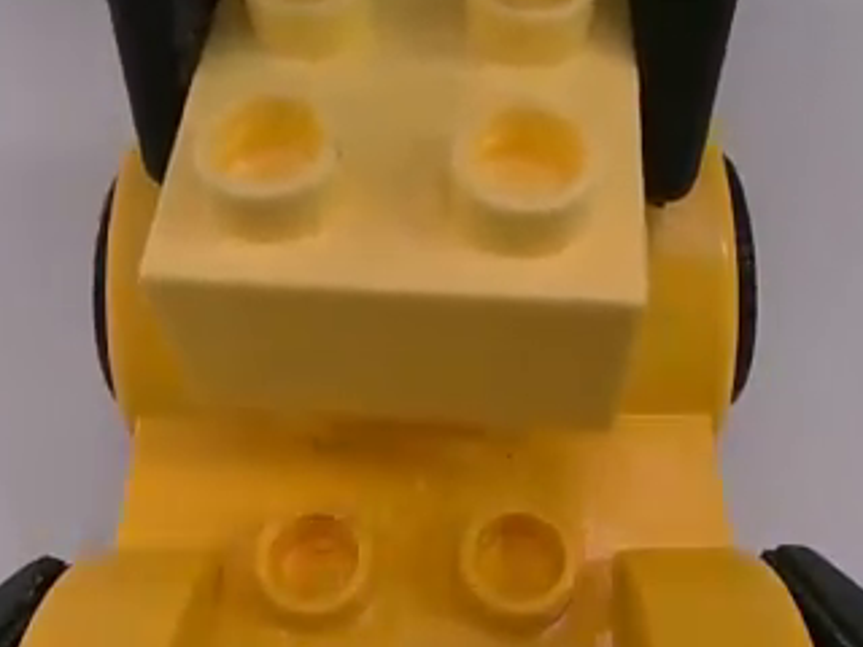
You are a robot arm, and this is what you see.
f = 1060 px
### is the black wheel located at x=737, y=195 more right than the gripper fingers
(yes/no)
yes

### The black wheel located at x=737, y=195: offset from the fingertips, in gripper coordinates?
right 29 mm, up 32 mm and forward 20 mm

